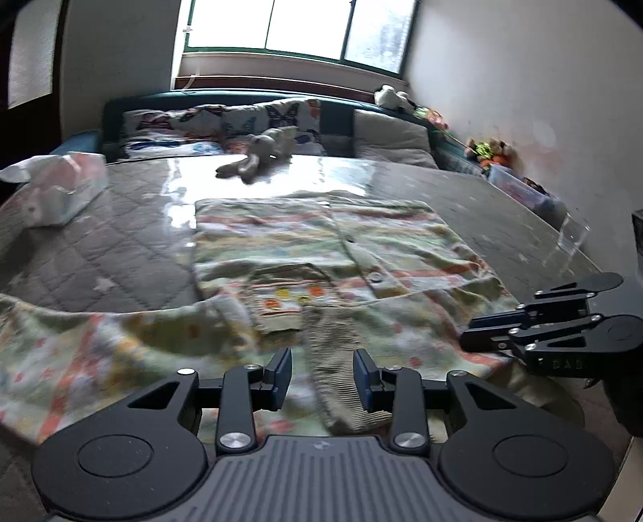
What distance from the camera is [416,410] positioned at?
7.2 cm

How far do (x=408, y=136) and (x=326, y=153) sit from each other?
642 mm

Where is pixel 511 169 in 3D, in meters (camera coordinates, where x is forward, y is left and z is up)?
(1.632, -1.283, 0.775)

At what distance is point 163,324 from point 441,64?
2.864m

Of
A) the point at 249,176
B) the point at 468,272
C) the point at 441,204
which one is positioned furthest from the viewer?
the point at 441,204

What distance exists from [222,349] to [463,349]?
0.177 m

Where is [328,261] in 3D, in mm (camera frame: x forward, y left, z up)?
(291, -5, 21)

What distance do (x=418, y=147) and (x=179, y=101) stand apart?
159.1 centimetres

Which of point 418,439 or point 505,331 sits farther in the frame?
point 505,331

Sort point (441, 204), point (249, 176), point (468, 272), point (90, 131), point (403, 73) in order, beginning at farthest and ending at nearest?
1. point (403, 73)
2. point (90, 131)
3. point (441, 204)
4. point (249, 176)
5. point (468, 272)

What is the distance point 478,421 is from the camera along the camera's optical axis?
0.200 ft

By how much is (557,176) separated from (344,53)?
81.64 inches

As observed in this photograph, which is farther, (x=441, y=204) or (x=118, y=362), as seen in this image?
(x=441, y=204)

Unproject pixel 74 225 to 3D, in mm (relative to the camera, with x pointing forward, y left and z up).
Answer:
(265, 303, 71)

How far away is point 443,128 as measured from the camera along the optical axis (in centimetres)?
204.5

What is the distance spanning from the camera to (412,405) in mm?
75

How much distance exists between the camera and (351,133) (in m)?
1.810

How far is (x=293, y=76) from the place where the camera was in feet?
6.603

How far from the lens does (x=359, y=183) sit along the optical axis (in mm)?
490

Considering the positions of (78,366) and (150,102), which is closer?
(78,366)

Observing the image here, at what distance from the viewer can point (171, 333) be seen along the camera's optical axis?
0.582 feet

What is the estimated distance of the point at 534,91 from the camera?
1.282 m

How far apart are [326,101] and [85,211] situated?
1741mm
